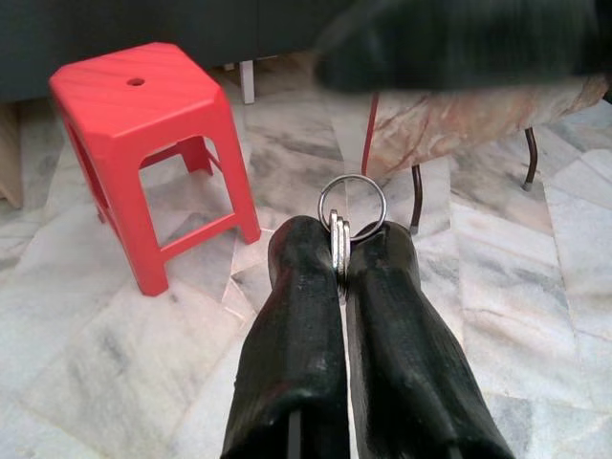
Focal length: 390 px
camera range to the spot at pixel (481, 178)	1313 millimetres
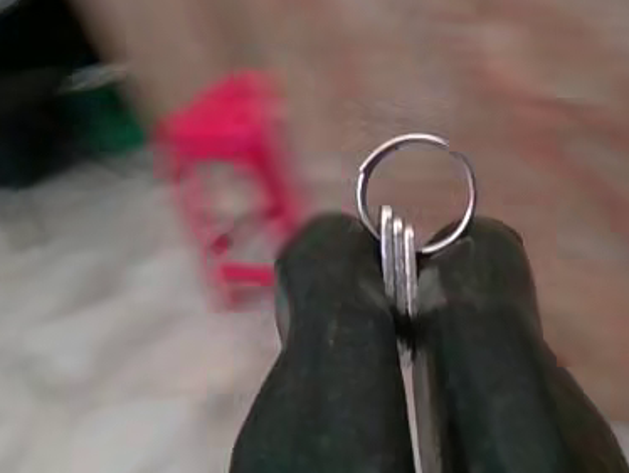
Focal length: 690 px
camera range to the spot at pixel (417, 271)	95 millimetres
